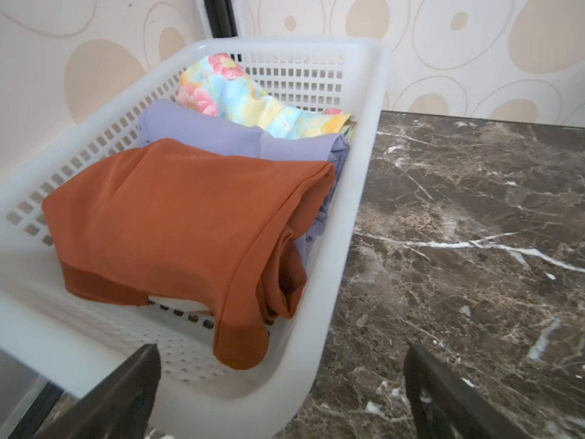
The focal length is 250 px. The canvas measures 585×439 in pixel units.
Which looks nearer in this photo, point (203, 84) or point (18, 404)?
point (18, 404)

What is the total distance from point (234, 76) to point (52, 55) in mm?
165

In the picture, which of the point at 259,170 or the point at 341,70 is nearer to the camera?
the point at 259,170

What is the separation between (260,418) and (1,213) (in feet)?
0.803

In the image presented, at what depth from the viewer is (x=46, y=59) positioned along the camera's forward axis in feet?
0.677

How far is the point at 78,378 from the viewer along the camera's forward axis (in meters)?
0.097

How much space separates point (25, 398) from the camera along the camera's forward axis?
197 millimetres

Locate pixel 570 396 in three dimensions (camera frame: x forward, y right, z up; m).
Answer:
(0.171, 0.183, -0.109)

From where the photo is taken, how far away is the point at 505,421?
0.063 m

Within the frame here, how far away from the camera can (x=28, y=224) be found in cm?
19.5

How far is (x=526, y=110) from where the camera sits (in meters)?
0.364

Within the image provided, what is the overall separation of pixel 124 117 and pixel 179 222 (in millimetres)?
196

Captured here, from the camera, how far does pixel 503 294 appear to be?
0.212 meters

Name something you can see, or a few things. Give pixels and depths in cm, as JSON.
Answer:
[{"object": "rust-orange skirt", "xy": [170, 228], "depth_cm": 14.6}, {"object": "lavender skirt", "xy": [199, 128], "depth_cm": 23.9}, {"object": "basket", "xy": [360, 159], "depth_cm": 16.0}, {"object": "floral skirt", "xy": [235, 91], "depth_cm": 27.9}]

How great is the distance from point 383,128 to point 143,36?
32.7 cm

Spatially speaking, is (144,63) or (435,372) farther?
(144,63)

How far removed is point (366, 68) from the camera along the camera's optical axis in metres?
0.278

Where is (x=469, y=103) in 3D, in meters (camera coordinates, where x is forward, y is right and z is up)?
(0.378, 0.264, 0.162)
